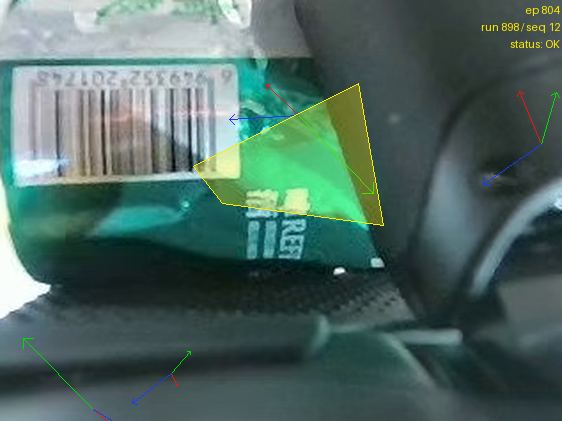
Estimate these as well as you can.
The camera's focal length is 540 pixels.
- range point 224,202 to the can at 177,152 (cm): 1.0
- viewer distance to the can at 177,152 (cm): 7.4
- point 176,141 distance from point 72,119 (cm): 1.4
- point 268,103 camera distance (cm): 7.3
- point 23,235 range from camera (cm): 7.4
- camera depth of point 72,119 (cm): 7.2
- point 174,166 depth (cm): 7.5
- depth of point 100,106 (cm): 7.2
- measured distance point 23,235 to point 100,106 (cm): 2.0
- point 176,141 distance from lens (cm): 7.4
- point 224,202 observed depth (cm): 7.7
